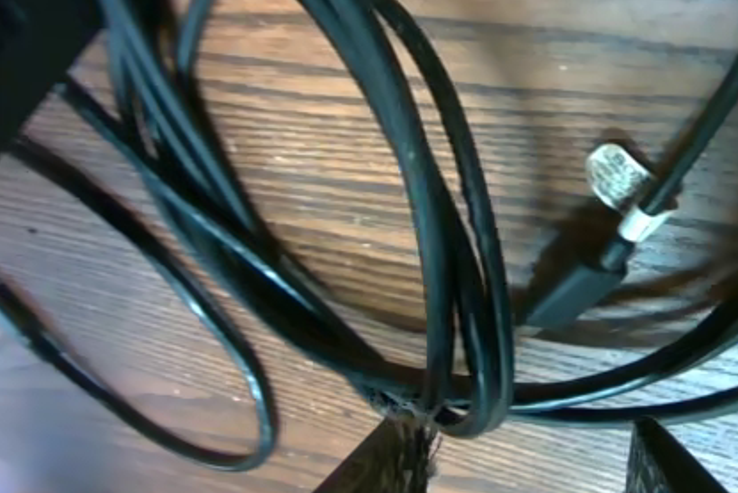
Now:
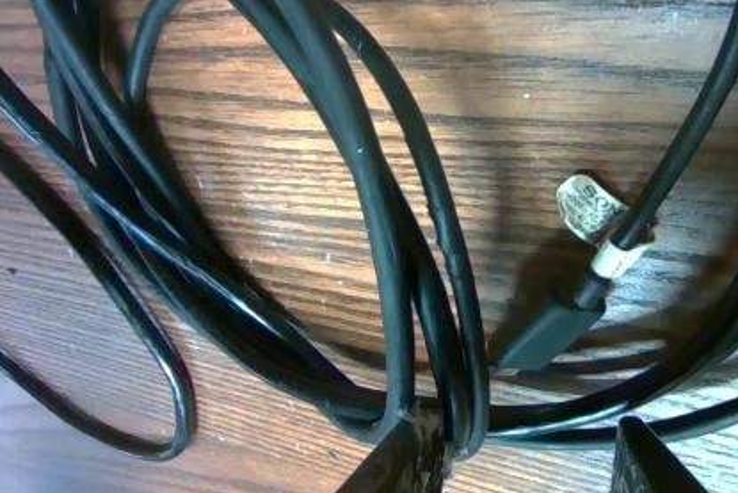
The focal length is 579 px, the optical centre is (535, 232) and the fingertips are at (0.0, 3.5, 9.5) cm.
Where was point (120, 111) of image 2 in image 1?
[169, 82]
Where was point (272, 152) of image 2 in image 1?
[307, 117]
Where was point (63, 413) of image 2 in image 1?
[72, 376]
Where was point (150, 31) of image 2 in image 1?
[202, 4]
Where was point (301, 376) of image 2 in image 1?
[323, 343]
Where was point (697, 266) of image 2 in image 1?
[716, 233]
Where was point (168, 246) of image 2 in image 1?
[212, 220]
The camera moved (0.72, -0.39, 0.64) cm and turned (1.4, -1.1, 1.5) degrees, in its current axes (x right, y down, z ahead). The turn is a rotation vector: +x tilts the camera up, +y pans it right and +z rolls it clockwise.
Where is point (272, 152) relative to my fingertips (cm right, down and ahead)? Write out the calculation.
Same point in image 1: (307, 117)
Lens distortion: small
Without the rotation = (307, 117) rotated by (-1.4, 1.1, -1.5) degrees = (318, 138)
Disparity in x = 318 - 272 = 46 px
Pixels from centre = 318 - 535 = -217 px
Depth = (focal length × move right - pixels from centre × move ahead) / disparity = (579 × 0.72 - (-217) × 0.64) / 46 = (416.88 - (-138.88)) / 46 = 555.76 / 46 = 12.1 cm
Right of the camera = (x - centre x) × depth / focal length = (272 - 535) × 12.1 / 579 = -5.5 cm
Down from the camera = (y - centre y) × depth / focal length = (152 - 232) × 12.1 / 579 = -1.7 cm
From the fingertips = (right, down, depth) - fingertips = (-5.5, -1.7, 12.1) - (0.0, 3.5, 9.5) = (-5.5, -5.2, 2.6) cm
Between the fingers? no
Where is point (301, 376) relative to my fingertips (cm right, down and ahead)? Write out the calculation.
Same point in image 1: (323, 343)
Lens distortion: small
Without the rotation = (323, 343) rotated by (-1.4, 1.1, -1.5) degrees = (338, 362)
Disparity in x = 338 - 301 = 37 px
Pixels from centre = 338 - 535 = -197 px
Depth = (focal length × move right - pixels from centre × move ahead) / disparity = (579 × 0.72 - (-197) × 0.64) / 37 = (416.88 - (-126.08)) / 37 = 542.96 / 37 = 14.7 cm
Right of the camera = (x - centre x) × depth / focal length = (301 - 535) × 14.7 / 579 = -5.9 cm
Down from the camera = (y - centre y) × depth / focal length = (376 - 232) × 14.7 / 579 = 3.7 cm
From the fingertips = (right, down, depth) - fingertips = (-5.9, 3.7, 14.7) - (0.0, 3.5, 9.5) = (-5.9, 0.2, 5.2) cm
Between the fingers? no
